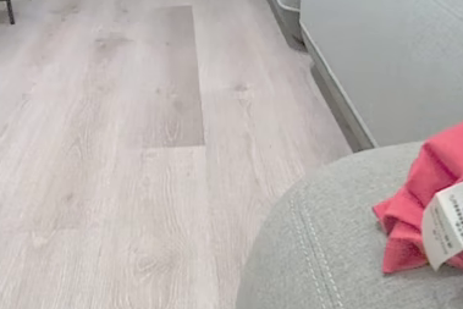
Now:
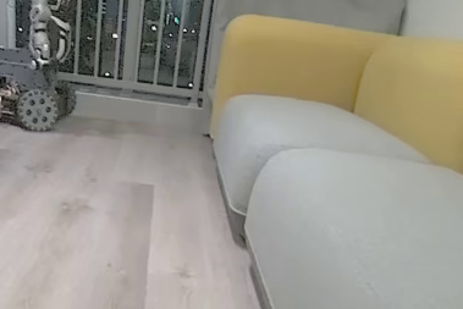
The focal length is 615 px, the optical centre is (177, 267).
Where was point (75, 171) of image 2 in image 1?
[104, 6]
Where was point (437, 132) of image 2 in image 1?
out of view
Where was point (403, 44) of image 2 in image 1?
out of view
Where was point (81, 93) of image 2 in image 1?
out of view
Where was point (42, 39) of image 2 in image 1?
out of view
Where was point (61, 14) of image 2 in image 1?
out of view
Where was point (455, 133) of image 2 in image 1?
out of view
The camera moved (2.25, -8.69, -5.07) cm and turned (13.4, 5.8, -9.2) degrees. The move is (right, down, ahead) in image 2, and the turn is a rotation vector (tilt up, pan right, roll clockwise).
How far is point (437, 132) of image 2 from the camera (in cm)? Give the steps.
Match in image 1: out of view, so can't triangulate
Estimated depth ~ 189.8 cm
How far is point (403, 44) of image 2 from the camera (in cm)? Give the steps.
Match in image 1: out of view, so can't triangulate
Estimated depth ~ 241.8 cm
